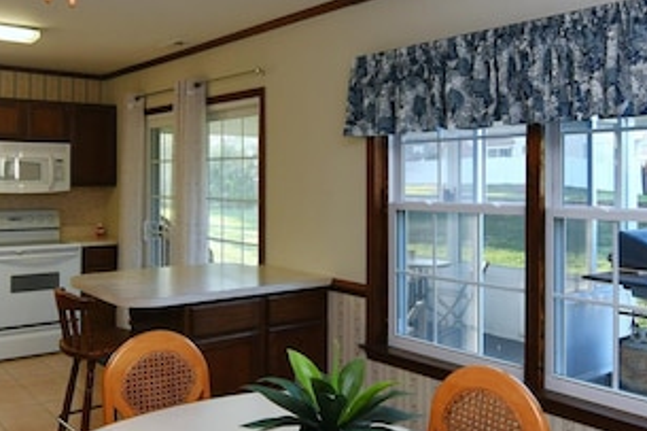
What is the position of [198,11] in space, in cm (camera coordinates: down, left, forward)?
(-121, 74, 373)

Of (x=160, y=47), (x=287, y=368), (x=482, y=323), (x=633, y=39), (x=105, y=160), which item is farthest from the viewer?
(x=105, y=160)

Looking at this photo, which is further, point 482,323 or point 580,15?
point 482,323

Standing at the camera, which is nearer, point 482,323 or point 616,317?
point 616,317

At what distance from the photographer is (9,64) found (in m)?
5.41

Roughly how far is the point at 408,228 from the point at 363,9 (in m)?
1.18

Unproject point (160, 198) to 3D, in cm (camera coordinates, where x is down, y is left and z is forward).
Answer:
(-16, 141, 553)

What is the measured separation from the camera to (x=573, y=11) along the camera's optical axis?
2.51 meters

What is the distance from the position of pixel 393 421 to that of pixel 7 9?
335cm

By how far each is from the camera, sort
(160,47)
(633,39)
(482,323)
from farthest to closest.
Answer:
(160,47) > (482,323) > (633,39)

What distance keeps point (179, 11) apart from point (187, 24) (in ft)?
1.05

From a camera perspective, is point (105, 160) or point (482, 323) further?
point (105, 160)

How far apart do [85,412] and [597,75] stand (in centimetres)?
277

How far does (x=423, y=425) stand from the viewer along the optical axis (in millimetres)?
3174

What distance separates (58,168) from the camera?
5596mm

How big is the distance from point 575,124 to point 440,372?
4.11 ft

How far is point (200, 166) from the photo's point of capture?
4680 millimetres

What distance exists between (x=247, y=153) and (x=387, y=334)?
1670mm

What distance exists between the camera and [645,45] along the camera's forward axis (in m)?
2.28

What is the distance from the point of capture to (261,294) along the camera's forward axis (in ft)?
11.4

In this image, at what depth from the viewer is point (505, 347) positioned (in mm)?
3007

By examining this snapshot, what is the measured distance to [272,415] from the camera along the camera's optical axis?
209cm

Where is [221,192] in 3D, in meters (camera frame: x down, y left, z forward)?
(-0.18, 0.76, 4.78)
